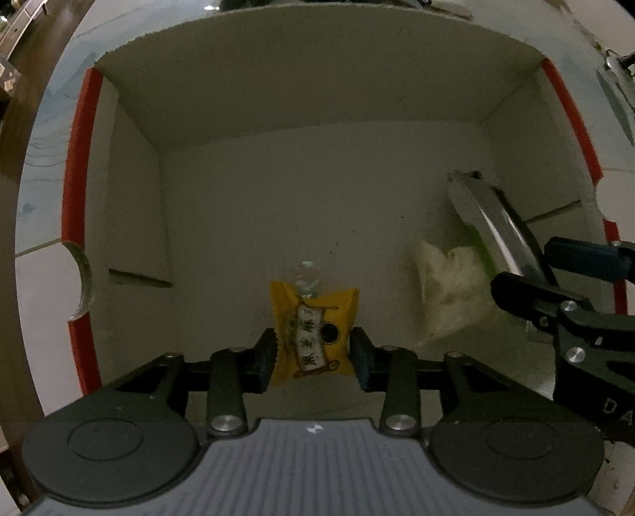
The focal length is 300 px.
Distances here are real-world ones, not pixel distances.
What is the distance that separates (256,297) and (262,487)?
15.0cm

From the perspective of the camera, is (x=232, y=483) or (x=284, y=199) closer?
(x=232, y=483)

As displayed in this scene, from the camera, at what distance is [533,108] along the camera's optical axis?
14.9cm

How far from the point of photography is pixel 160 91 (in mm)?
127

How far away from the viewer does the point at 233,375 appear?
0.273 feet

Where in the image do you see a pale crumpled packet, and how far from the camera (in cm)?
(449,286), 16.2 cm

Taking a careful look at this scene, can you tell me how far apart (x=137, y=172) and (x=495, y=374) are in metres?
0.190

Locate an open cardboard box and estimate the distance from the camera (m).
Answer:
(318,99), 0.172 m

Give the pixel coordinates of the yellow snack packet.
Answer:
[314,330]

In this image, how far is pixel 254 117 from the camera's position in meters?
0.178

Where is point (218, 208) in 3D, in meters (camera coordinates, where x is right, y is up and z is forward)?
(-0.064, 0.038, 0.190)

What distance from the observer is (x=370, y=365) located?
99 millimetres

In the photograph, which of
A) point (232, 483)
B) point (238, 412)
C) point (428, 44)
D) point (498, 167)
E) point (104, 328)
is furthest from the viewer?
point (498, 167)

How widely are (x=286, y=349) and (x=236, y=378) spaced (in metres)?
0.058

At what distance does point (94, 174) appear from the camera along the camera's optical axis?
3.72 inches

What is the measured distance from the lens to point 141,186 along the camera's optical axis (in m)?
0.147

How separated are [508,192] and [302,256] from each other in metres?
0.179

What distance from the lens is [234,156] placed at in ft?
0.633

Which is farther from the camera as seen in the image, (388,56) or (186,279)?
(186,279)

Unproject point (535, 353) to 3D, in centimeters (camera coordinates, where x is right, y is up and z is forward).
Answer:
(19.1, -7.6, 19.5)
